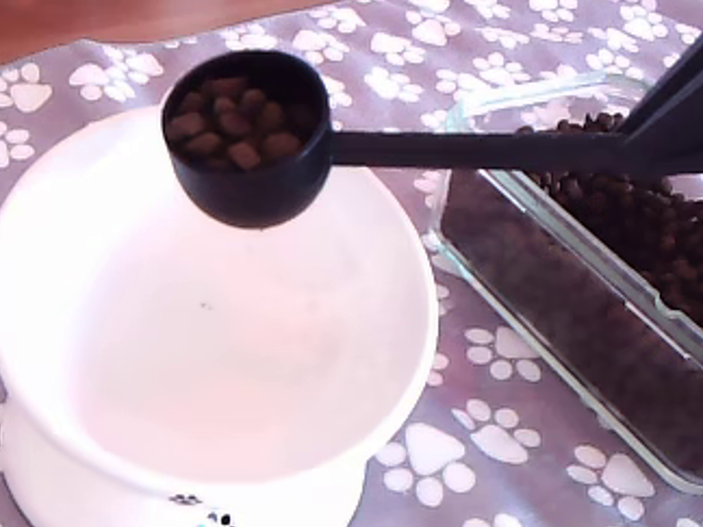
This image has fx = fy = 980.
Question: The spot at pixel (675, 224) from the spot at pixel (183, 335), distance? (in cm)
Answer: 22.4

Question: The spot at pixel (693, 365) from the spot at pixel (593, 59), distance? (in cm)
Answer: 33.6

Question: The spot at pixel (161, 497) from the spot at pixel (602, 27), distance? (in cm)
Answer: 51.1

